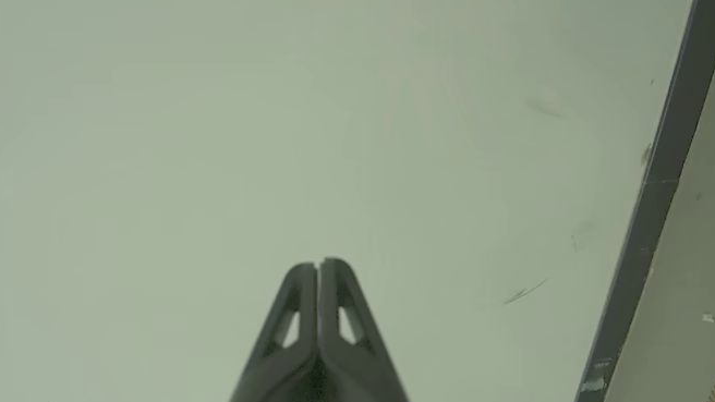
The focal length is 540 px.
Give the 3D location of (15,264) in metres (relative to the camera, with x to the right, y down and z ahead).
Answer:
(-0.371, 0.067, 0.542)

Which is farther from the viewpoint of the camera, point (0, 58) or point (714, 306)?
point (714, 306)

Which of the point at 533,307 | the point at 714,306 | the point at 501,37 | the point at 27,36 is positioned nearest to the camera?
the point at 27,36

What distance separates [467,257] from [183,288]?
34.1 centimetres

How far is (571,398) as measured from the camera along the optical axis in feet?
2.773

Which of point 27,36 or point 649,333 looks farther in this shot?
point 649,333

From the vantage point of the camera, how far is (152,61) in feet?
1.571

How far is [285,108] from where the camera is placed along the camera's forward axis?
1.735 ft

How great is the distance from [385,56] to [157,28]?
207 mm

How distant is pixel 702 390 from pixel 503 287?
0.812 ft

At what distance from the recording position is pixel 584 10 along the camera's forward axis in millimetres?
542

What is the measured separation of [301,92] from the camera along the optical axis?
0.525 meters

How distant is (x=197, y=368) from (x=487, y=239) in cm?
40.2

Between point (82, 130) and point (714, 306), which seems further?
point (714, 306)

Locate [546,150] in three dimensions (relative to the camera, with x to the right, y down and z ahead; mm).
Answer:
(201, -52, 611)

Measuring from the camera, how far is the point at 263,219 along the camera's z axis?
584 millimetres

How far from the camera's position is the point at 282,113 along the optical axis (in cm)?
53.1

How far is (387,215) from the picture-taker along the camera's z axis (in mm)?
613

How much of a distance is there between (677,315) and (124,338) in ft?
2.203

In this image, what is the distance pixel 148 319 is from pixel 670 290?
63.4 centimetres

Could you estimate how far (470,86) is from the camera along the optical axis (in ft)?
1.828

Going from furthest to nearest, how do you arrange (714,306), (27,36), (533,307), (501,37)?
(533,307) > (714,306) > (501,37) > (27,36)

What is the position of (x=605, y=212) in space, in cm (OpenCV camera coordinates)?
(29.0, 1.6, 66.9)
